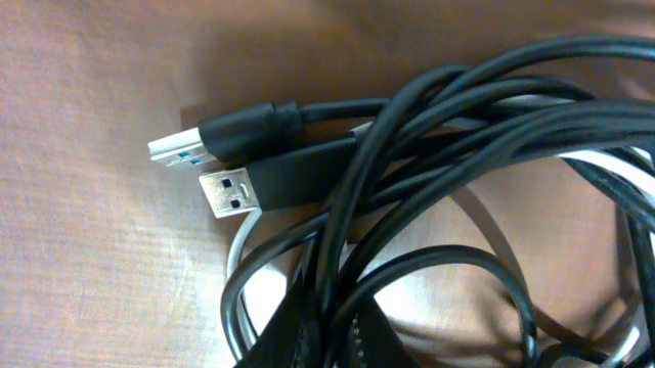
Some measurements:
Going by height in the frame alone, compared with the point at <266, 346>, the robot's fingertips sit higher.
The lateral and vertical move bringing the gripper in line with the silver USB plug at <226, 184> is 2.6 cm left and 3.4 cm up.
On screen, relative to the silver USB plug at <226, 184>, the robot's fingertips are lower.
